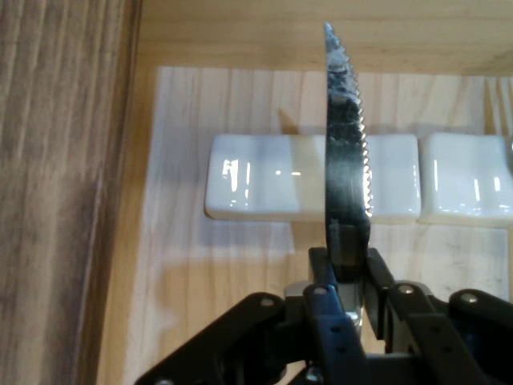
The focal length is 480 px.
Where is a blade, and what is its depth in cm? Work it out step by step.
Pixel: (348, 184)
Edge pixels: (325, 152), (366, 152)
Apparent size = 366 - 325 = 41 px
Real size: about 1.4 cm
Distance from the camera = focal length * real size / apparent size = 480 * 1.4 / 41 = 16.4 cm
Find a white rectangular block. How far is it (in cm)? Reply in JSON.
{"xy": [264, 176], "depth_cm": 24.1}
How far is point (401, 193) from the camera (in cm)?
23.2
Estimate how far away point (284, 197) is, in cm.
23.8
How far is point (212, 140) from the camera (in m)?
0.252
